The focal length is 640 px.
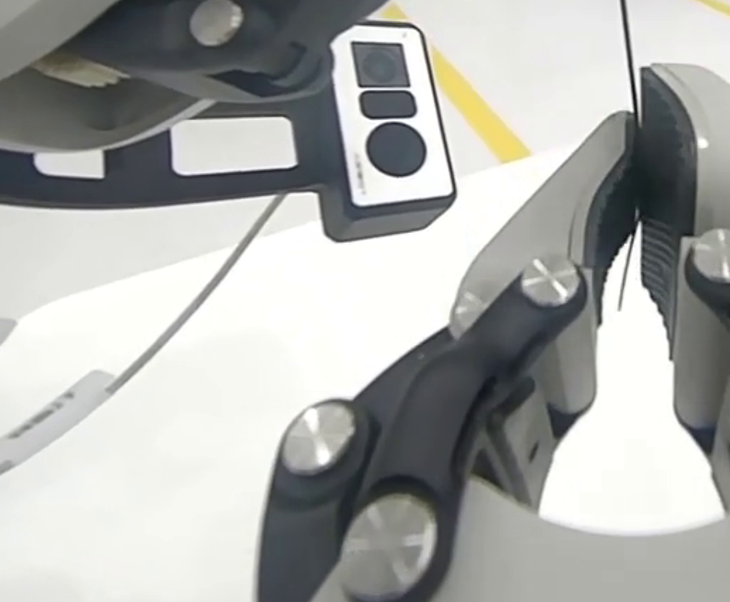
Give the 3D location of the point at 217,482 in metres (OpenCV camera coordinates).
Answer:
(-0.070, 0.094, 0.471)

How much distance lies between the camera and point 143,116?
0.15m

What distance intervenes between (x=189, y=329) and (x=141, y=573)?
17.0 centimetres

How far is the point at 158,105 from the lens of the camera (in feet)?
0.47

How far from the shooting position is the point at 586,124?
77.07 inches

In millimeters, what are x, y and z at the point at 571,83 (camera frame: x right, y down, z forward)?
(703, -763, 2189)

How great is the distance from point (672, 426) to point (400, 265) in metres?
0.26

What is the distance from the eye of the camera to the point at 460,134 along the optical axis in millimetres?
2042

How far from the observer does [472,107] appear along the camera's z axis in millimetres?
2158

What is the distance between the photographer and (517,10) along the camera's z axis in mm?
2794

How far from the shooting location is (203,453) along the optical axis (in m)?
0.49

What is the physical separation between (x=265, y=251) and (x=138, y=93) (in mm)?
480

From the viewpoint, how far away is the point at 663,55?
2.24m
